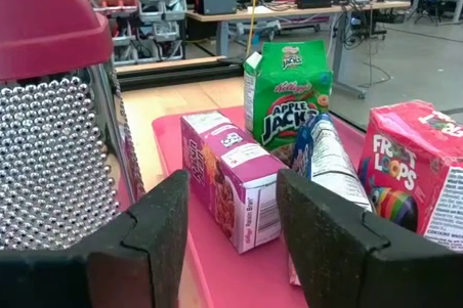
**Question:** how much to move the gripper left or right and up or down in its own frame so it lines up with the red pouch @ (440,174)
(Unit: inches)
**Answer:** right 4.6 inches and down 1.1 inches

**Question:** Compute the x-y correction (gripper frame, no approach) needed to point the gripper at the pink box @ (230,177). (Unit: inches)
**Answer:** right 0.5 inches and down 2.7 inches

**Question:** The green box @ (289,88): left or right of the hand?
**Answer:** right

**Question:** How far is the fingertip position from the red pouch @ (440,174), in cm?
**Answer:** 13.1 centimeters

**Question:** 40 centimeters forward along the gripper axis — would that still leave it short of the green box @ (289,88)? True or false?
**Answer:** false

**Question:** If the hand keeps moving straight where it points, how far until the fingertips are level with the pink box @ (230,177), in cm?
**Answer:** 12.1 centimeters

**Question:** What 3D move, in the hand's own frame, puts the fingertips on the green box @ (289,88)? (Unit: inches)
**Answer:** right 3.0 inches, down 0.9 inches and forward 8.4 inches

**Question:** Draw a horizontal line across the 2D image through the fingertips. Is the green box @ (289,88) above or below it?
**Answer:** above

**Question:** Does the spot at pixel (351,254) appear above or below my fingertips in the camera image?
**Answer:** below

